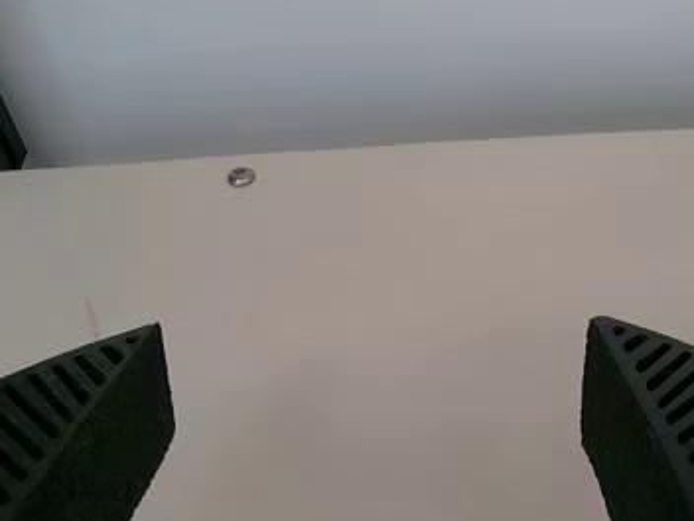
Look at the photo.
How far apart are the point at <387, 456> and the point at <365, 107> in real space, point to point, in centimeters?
Just about 23.1 centimeters.

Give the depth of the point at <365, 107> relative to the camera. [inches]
Roughly 17.6 inches from the viewpoint.

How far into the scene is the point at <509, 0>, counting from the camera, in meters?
About 0.409 meters from the camera.

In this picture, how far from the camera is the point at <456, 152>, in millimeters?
Estimated at 408 millimeters.

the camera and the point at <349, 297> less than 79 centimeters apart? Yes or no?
yes

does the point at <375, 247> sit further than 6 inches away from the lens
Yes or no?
yes

